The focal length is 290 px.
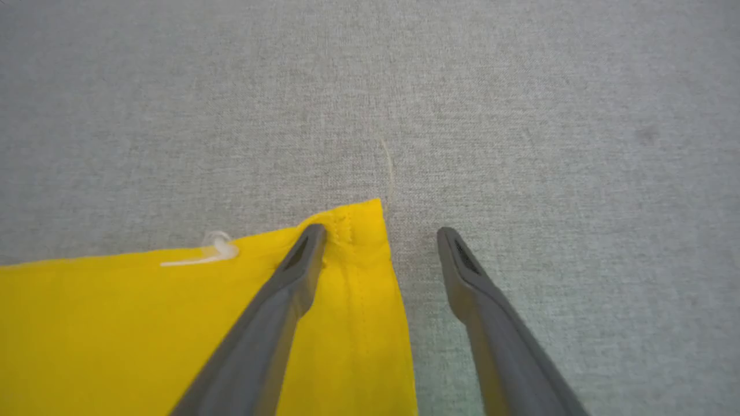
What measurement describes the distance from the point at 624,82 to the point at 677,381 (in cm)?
12.9

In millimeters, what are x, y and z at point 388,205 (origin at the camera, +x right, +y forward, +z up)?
(7, 114, 1)

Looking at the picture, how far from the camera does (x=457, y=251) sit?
3.62 inches

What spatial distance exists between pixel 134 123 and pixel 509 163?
172mm

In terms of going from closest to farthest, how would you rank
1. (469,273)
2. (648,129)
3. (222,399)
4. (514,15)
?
(222,399)
(469,273)
(648,129)
(514,15)

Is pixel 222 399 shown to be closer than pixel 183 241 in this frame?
Yes

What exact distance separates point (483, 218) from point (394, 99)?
0.218 feet

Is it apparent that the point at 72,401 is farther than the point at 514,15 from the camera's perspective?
No

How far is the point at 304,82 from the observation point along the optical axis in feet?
0.451

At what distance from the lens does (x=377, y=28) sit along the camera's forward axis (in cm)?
15.0

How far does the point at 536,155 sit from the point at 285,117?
4.36 inches

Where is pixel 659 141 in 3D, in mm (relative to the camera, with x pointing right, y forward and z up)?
(129, 123, 30)

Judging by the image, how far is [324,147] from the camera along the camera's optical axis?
0.124 metres

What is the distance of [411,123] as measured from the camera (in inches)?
5.00

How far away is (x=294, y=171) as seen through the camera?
12.0 cm

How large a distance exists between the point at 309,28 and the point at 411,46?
5.6 cm

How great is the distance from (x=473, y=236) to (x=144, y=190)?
5.43 inches

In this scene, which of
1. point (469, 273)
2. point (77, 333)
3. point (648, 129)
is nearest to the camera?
point (469, 273)

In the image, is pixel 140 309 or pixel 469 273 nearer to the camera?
pixel 469 273

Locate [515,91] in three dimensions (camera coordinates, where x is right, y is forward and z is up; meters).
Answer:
(0.067, 0.132, 0.054)

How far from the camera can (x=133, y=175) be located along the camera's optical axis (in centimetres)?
12.3

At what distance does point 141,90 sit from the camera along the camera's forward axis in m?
0.141

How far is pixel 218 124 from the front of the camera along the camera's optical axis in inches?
5.14
